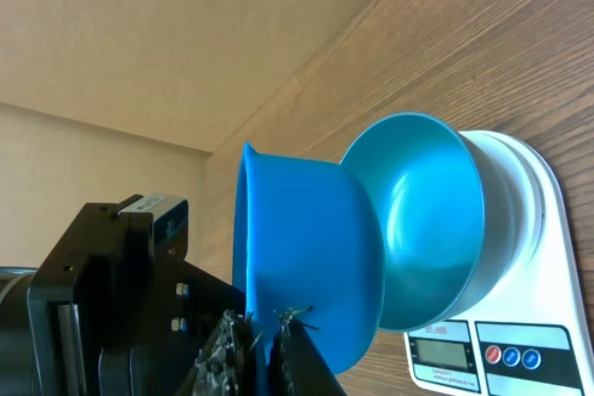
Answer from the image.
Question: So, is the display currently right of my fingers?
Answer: Yes.

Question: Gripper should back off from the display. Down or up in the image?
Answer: Up.

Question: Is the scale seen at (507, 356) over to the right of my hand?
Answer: Yes.

